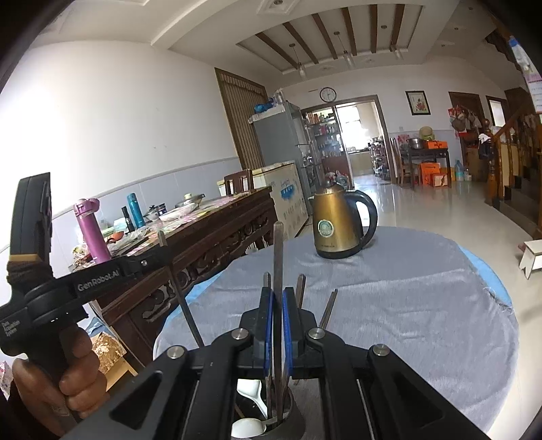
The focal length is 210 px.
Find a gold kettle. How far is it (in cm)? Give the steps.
Location: (337, 228)
Endpoints: (344, 257), (345, 191)
Span in the image = sqrt((345 - 344)^2 + (257 - 191)^2) = 66 px
True span: about 19.7 cm
Distance = focal length * true span / span in the image = 210 * 19.7 / 66 = 62.7 cm
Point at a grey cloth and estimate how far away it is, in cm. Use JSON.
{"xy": [411, 292], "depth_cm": 38.0}
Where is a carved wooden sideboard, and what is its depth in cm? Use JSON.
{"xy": [207, 243], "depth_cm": 72.6}
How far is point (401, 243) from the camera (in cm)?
58.0
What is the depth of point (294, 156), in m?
3.032
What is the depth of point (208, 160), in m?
2.168
